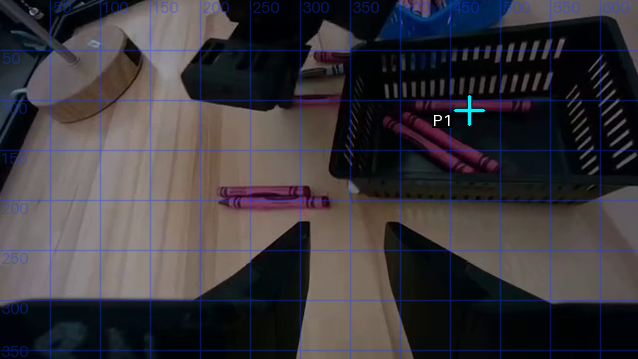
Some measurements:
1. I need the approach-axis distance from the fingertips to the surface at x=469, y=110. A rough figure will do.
about 15 cm
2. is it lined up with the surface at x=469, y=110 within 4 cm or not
no
